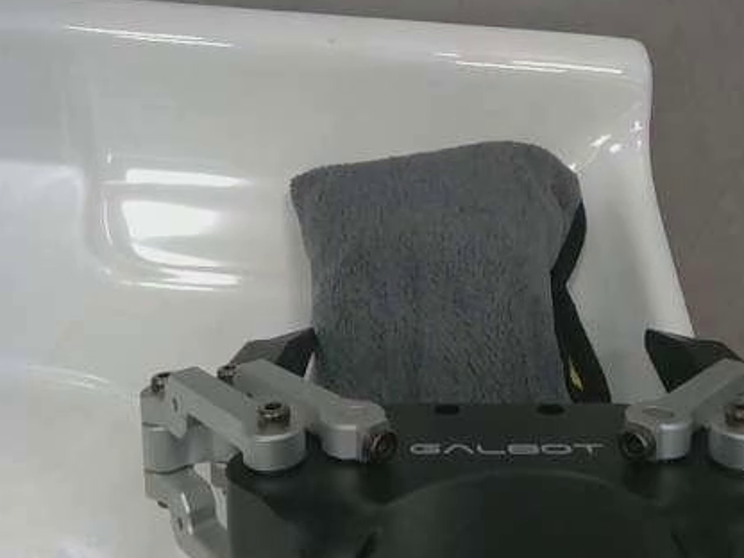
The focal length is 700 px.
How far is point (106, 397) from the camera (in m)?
0.23
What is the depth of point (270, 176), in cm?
26.7
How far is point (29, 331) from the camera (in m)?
0.25
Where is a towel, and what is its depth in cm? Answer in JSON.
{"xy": [437, 267], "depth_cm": 21.3}
